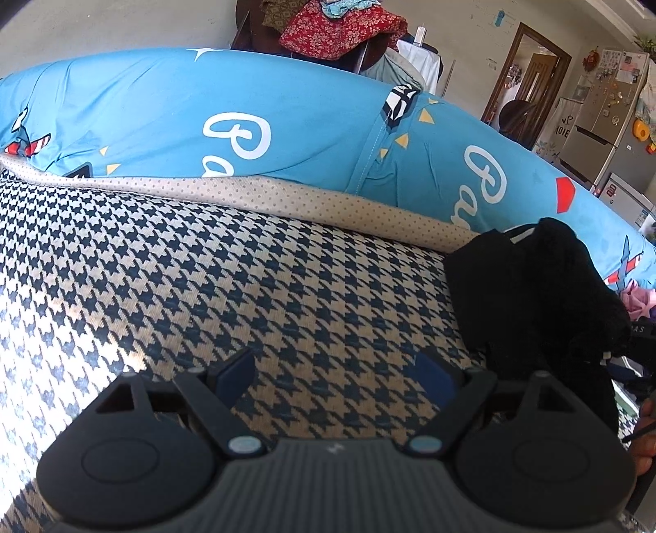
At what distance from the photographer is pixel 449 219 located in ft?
1.237

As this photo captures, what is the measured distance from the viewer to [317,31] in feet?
2.977

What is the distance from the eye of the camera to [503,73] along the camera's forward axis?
2.732 m

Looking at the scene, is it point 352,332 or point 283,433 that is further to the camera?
point 352,332

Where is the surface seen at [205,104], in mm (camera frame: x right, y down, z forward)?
(-148, -203, 282)

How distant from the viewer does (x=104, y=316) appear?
18.9 cm

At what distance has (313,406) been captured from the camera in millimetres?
199

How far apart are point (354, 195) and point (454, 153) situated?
0.141 m

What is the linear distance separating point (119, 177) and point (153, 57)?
0.161 m

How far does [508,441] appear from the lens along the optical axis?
0.054 meters

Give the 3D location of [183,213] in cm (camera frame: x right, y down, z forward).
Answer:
(-16.4, -7.5, 29.6)

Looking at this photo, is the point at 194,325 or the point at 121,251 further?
the point at 121,251

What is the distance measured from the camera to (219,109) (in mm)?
287

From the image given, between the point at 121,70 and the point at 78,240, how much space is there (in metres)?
0.227

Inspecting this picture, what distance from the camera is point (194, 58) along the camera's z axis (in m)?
0.263

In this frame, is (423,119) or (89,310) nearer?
(89,310)

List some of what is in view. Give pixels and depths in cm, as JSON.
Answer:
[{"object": "blue cushion", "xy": [245, 122], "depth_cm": 29.6}, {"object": "houndstooth cover", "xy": [204, 287], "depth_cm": 23.9}]

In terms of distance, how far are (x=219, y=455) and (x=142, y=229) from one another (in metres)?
0.279
